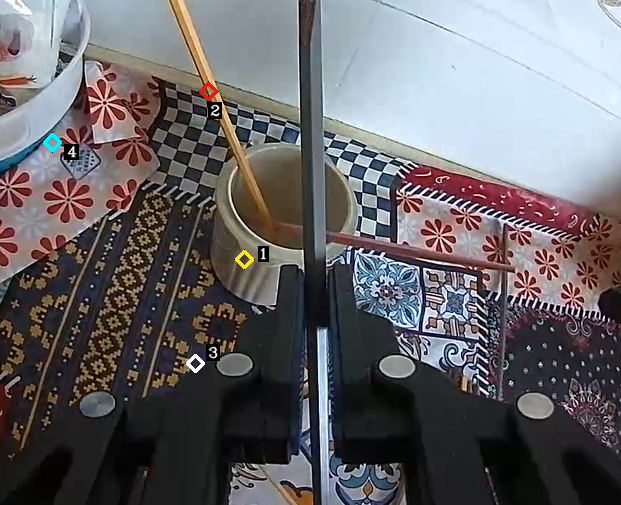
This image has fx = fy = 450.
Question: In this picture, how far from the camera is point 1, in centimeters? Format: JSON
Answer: {"estimate_cm": 27.8}

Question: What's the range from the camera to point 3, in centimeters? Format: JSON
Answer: {"estimate_cm": 30.3}

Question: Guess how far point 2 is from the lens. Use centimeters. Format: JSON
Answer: {"estimate_cm": 24.3}

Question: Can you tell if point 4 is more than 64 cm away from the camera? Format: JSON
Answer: {"estimate": false}

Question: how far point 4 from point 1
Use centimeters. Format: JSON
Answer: {"estimate_cm": 20.7}

